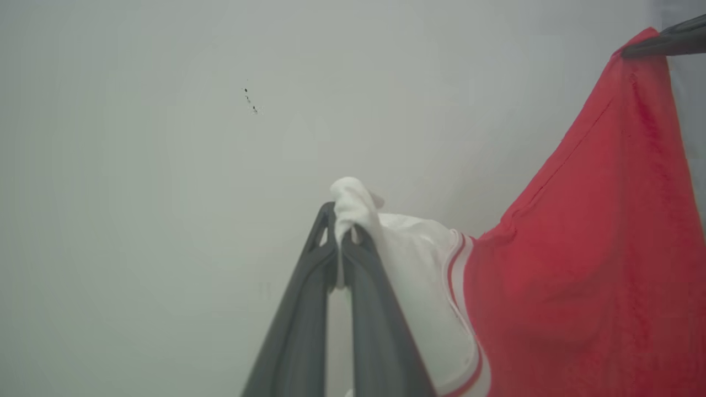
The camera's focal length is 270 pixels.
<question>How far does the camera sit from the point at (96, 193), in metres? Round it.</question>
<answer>0.35 metres from the camera.</answer>
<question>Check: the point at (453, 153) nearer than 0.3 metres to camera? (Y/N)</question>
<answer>N</answer>
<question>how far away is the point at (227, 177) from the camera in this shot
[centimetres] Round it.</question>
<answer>I'd say 39 centimetres.</answer>
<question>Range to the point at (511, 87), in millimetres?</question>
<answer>The point at (511, 87) sits about 538 millimetres away.</answer>
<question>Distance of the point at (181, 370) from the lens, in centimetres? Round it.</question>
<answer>Roughly 39 centimetres from the viewpoint.</answer>
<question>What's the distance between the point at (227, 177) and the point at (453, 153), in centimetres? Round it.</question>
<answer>They're about 38 centimetres apart.</answer>
